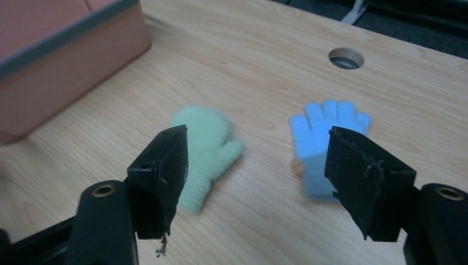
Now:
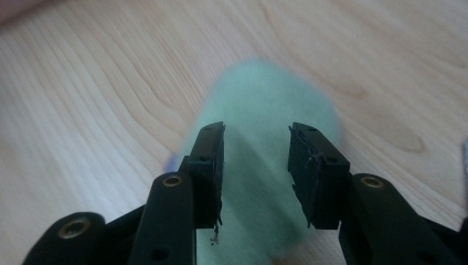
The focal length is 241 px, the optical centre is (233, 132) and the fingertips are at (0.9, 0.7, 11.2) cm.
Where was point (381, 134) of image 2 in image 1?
[255, 124]
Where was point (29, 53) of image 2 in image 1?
[66, 131]
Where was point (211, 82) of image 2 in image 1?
[169, 120]
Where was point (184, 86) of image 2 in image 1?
[157, 126]
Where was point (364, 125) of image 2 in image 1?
[246, 123]
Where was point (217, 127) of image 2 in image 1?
[176, 131]
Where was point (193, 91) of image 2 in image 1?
[162, 127]
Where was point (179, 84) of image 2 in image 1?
[154, 126]
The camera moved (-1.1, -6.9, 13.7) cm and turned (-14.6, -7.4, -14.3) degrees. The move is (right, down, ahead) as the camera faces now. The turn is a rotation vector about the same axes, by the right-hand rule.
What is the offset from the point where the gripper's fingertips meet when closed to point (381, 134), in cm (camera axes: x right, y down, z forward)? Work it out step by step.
Match in image 1: (255, 124)
Lens distortion: small
Corrected for the turn = (255, 124) rotated by (14.6, 7.4, 14.3) degrees = (298, 71)
Parallax in x = 298 − 381 = -83 px
Pixels from centre = 298 − 233 = 65 px
Depth = (focal length × move right − pixels from centre × move ahead) ÷ parallax = (241 × (-1.1) − 65 × 13.7) ÷ (-83) = (-265.1 − 890.5) ÷ (-83) = -1155.6 ÷ (-83) = 13.9 cm
Right of the camera = (x − centre x) × depth ÷ focal length = (381 − 233) × 13.9 ÷ 241 = 8.5 cm
Down from the camera = (y − centre y) × depth ÷ focal length = (134 − 132) × 13.9 ÷ 241 = 0.1 cm
From the fingertips = (right, down, depth) − fingertips = (8.5, 0.1, 13.9) − (0.9, 0.7, 11.2) = (7.6, -0.6, 2.7) cm
Would the fingertips close on that exact spot? no
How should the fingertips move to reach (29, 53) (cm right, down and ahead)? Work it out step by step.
Match in image 1: (66, 131)
Lens distortion: small
Corrected for the turn = (66, 131) rotated by (14.6, 7.4, 14.3) degrees = (114, 34)
Parallax in x = 114 − 29 = 85 px
Pixels from centre = 114 − 233 = -119 px
Depth = (focal length × move right − pixels from centre × move ahead) ÷ parallax = (241 × (-1.1) − (-119) × 13.7) ÷ 85 = (-265.1 − (-1630.3)) ÷ 85 = 1365.2 ÷ 85 = 16.1 cm
Right of the camera ≈ -13.8 cm
Down from the camera ≈ -5.3 cm
From the fingertips = (right, down, depth) − fingertips = (-13.8, -5.3, 16.1) − (0.9, 0.7, 11.2) = (-14.7, -6.0, 4.9) cm
Would the fingertips close on that exact spot? no
